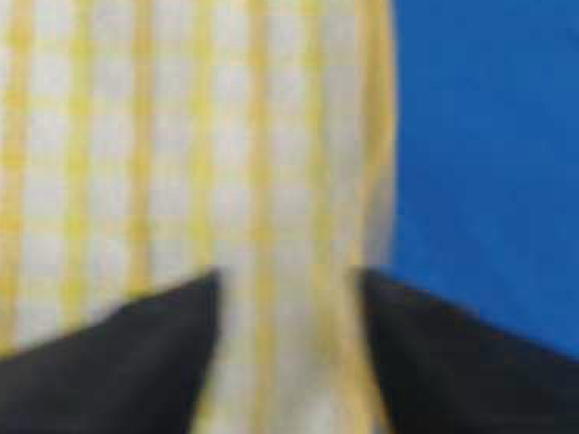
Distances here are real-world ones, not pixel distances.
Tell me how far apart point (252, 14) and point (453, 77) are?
0.052 metres

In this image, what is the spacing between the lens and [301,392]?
20.8 centimetres

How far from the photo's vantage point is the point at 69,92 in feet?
0.704

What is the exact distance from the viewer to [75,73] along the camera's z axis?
21.6 cm

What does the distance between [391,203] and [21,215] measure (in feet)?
0.272

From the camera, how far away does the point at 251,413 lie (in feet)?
0.671

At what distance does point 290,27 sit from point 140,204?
56mm

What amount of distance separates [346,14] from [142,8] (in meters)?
0.048

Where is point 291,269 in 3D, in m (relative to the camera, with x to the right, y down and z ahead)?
(0.001, 0.011, 0.214)

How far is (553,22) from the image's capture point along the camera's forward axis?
0.838ft

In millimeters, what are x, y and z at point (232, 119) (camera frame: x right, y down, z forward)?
(-13, -22, 221)

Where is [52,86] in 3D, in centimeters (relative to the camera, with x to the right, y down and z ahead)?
(-5.1, -2.8, 21.4)

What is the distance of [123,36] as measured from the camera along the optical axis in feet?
0.724

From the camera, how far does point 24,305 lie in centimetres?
19.9

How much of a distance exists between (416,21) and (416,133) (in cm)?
2.9

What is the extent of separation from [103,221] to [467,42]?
0.102 meters

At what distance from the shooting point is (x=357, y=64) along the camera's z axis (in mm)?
233

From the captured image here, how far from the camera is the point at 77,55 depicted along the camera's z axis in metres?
0.218
